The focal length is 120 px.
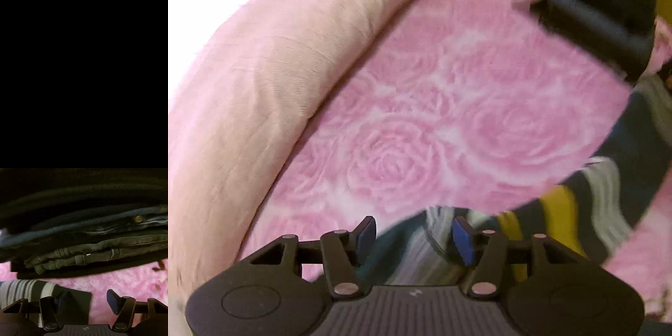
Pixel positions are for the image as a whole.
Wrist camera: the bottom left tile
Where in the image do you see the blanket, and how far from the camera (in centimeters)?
(133, 280), 20.0 centimeters

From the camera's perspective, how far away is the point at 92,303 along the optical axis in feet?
0.610

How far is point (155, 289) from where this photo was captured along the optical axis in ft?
0.619

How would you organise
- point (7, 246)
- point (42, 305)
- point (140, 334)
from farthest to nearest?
point (7, 246)
point (42, 305)
point (140, 334)

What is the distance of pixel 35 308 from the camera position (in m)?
0.081

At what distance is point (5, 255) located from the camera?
15.3cm

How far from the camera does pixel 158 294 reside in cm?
18.3

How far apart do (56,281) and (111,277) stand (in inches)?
3.90

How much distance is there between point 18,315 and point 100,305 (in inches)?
5.99

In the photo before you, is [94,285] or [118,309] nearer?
[118,309]

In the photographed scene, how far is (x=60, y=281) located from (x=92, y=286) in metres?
0.057

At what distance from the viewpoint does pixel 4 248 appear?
0.141 meters

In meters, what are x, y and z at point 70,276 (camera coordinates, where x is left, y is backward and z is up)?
(0.024, -0.210, -0.044)

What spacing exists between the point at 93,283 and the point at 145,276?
103 mm

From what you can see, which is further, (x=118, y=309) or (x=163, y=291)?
(x=163, y=291)

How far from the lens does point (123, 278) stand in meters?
0.203

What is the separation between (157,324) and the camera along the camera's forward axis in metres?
0.048

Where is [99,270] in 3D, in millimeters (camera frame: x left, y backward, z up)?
(-27, -208, -33)
